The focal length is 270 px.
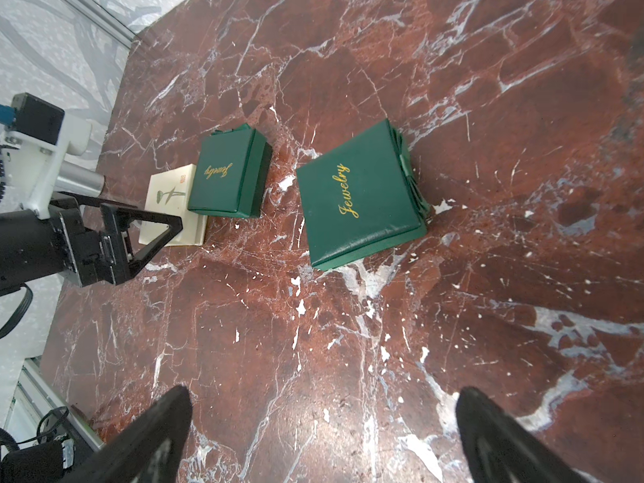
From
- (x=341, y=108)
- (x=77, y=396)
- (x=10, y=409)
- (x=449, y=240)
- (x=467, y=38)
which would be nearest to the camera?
(x=449, y=240)

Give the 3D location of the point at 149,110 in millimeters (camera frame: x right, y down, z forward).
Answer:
(-322, -229, 507)

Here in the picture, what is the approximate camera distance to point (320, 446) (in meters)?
0.214

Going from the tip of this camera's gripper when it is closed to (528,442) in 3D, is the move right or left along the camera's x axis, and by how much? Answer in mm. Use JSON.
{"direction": "right", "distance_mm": 51}

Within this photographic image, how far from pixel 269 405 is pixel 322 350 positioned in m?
0.072

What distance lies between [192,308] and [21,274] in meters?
0.148

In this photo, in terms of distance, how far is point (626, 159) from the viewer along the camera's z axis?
6.22 inches

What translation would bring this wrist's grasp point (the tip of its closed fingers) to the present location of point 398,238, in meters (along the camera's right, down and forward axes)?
(0.052, -0.053, 0.093)

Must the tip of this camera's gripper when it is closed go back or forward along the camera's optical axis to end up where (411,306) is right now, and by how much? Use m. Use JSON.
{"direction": "forward", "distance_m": 0.106}

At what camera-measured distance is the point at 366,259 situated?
226 mm

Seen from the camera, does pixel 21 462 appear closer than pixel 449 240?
No

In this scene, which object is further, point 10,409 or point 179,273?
point 10,409

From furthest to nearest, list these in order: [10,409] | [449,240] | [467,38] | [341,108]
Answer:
[10,409], [341,108], [467,38], [449,240]

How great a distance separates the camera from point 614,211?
156 mm

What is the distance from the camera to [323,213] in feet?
0.699

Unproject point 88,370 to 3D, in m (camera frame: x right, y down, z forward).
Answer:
(-0.368, 0.190, 0.426)

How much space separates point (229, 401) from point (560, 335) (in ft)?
0.899

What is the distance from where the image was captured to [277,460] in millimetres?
230

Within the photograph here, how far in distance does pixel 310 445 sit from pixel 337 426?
0.098 feet

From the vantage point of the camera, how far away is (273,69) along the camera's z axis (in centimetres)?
34.3

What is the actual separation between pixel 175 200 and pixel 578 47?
0.383 meters

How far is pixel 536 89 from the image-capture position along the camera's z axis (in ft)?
0.620

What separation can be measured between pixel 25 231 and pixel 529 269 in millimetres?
380

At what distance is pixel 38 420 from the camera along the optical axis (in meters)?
0.479

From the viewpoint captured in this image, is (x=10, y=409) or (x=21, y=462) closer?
(x=21, y=462)

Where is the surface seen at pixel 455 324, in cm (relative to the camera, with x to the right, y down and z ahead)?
(9.1, 5.2, 18.4)

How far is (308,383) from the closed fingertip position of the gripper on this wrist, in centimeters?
14.9
